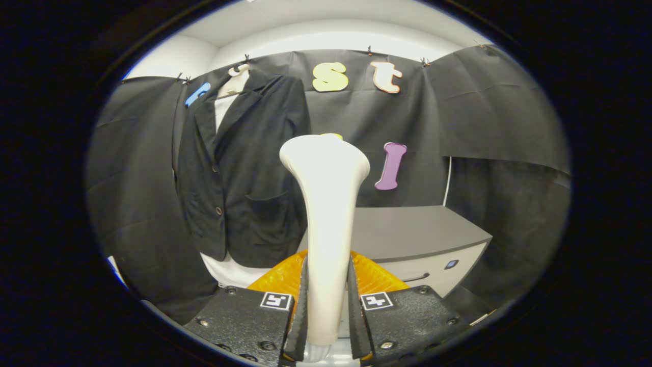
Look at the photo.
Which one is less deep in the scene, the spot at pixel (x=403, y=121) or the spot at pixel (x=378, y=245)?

The spot at pixel (x=378, y=245).

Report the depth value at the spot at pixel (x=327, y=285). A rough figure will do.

102 millimeters.

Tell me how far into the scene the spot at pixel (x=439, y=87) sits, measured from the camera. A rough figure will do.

627 millimeters.

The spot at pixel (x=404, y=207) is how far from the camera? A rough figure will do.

601 millimeters.

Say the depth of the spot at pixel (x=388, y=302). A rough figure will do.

59 millimeters.

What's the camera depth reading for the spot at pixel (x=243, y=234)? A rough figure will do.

386 millimeters.

